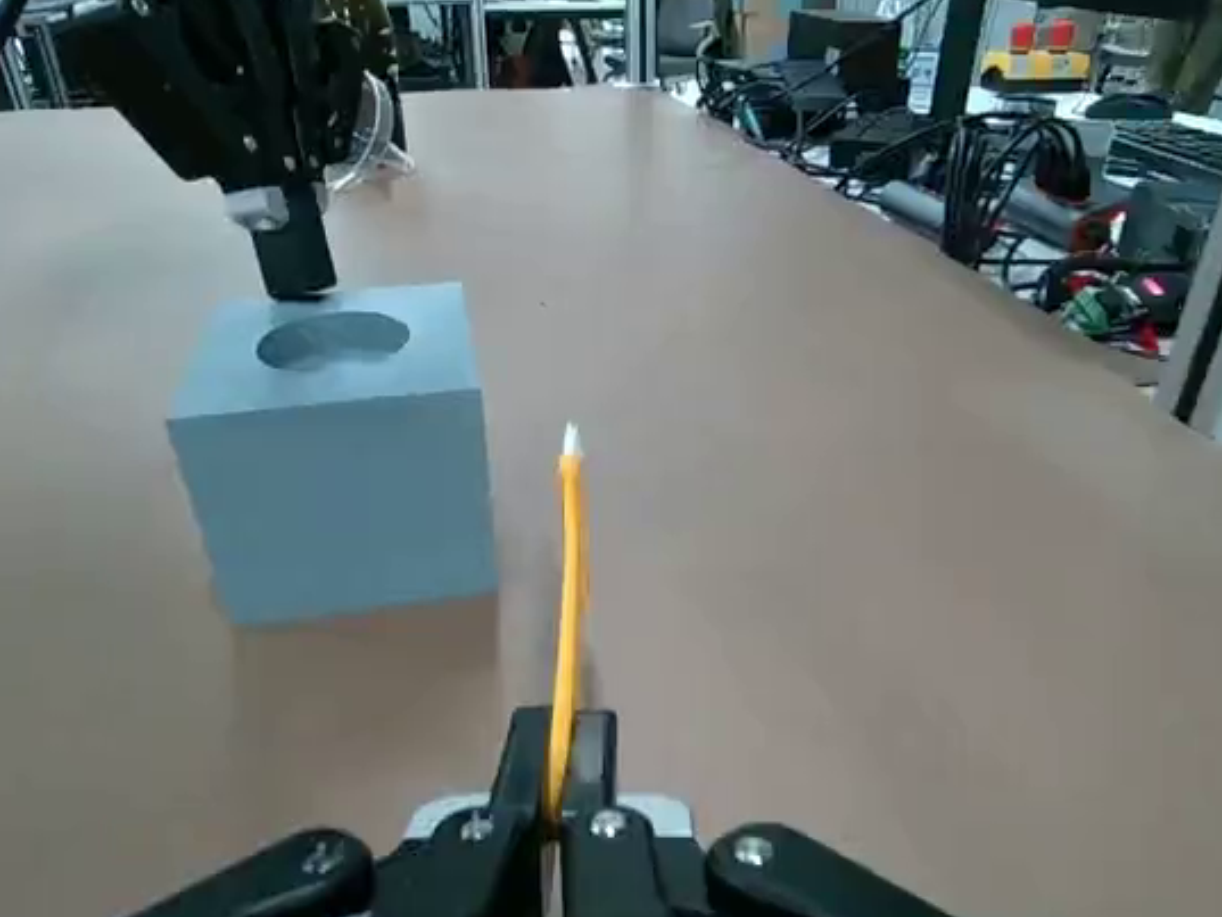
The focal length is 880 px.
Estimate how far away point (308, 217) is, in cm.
30.4
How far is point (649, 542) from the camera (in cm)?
32.7
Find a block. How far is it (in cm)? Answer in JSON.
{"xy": [326, 426], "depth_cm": 25.2}
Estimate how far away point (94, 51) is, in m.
0.24
